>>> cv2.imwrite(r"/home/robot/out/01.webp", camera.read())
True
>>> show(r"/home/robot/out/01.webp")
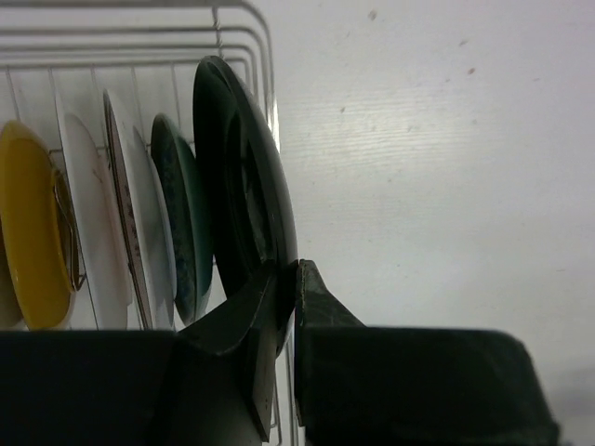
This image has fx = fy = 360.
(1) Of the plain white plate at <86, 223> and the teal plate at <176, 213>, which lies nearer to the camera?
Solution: The plain white plate.
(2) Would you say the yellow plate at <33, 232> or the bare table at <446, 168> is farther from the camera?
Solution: The bare table.
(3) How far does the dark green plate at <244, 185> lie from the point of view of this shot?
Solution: About 17.8 cm.
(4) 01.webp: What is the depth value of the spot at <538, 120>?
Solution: About 35.8 cm.
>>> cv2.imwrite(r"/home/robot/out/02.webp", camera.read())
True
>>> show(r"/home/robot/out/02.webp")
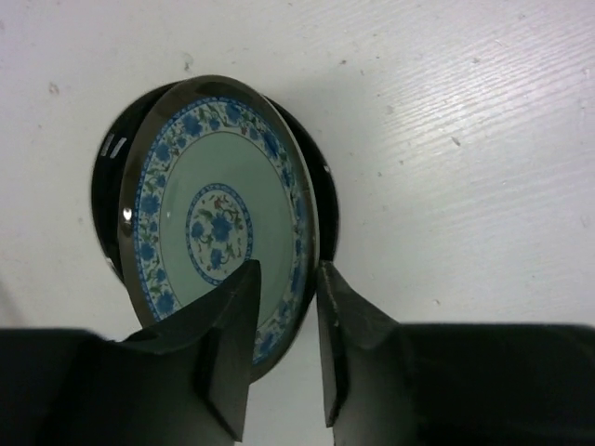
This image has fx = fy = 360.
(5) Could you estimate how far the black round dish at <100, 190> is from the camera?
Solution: About 21.7 cm.
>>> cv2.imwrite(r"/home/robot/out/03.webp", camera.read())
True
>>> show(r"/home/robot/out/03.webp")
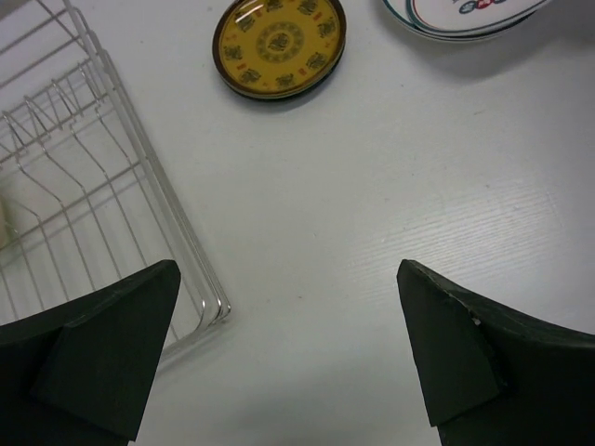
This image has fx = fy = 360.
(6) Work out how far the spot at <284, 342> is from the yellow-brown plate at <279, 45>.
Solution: About 31.6 cm.
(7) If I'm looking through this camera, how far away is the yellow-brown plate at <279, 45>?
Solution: About 40.5 cm.
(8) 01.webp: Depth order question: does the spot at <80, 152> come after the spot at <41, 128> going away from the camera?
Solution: Nope.
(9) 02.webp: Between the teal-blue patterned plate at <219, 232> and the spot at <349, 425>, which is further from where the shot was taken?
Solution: The teal-blue patterned plate at <219, 232>.
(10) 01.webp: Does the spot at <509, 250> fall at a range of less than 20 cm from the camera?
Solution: Nope.
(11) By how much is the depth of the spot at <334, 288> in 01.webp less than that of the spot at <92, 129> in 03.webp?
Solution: 6.7 cm.
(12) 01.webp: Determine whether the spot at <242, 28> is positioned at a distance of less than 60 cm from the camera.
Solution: Yep.
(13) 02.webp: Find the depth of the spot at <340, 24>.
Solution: About 19.0 cm.
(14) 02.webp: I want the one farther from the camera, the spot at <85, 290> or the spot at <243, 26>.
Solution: The spot at <85, 290>.
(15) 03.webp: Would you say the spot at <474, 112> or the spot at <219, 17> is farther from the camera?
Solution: The spot at <219, 17>.
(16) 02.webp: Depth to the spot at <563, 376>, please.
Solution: About 3.1 cm.
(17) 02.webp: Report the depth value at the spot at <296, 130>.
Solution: About 20.4 cm.
